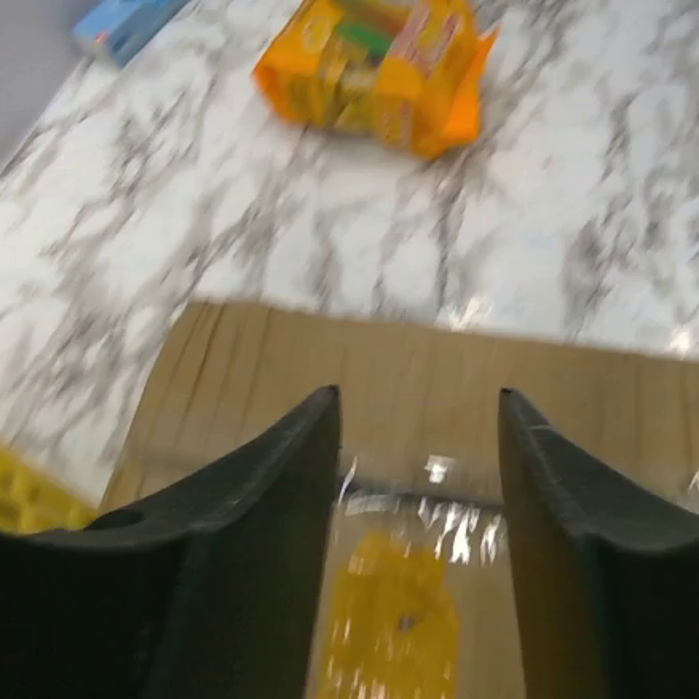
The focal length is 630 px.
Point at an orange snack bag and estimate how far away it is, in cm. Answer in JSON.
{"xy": [361, 61], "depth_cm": 48.7}
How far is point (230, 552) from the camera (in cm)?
7.5
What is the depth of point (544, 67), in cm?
58.6
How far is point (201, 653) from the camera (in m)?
0.07
